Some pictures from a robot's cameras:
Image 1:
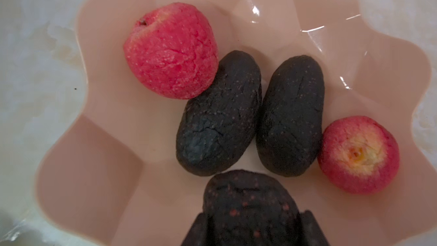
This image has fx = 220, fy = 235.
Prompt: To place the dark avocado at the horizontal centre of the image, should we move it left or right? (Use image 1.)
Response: Left.

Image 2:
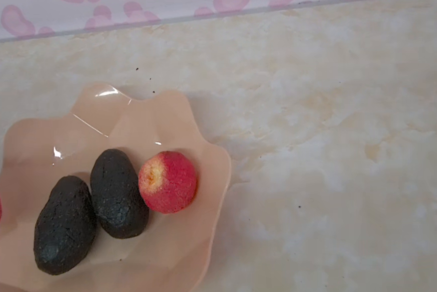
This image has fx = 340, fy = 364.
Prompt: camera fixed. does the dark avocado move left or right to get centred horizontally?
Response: Right.

